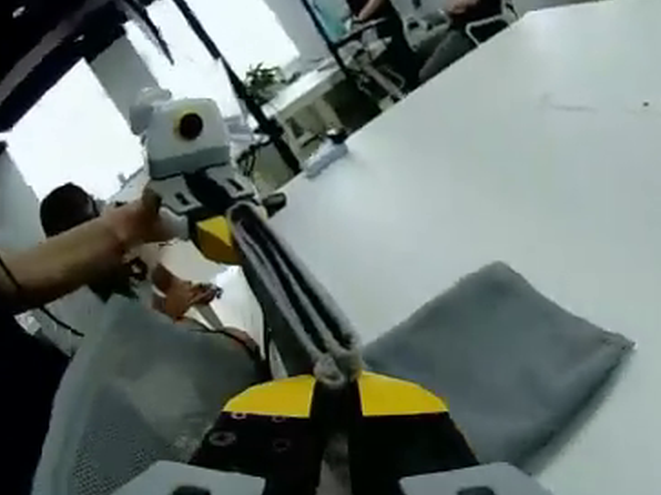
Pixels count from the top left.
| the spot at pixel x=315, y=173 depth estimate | 0.868 m |
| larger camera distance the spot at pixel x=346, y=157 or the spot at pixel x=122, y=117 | The spot at pixel x=122, y=117 |
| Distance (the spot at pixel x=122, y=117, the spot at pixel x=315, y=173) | 4.143 m |
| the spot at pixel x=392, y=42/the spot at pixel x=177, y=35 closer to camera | The spot at pixel x=392, y=42 |
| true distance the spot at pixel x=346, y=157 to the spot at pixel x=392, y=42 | 1.924 m |
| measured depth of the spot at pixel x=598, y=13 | 0.667 m |
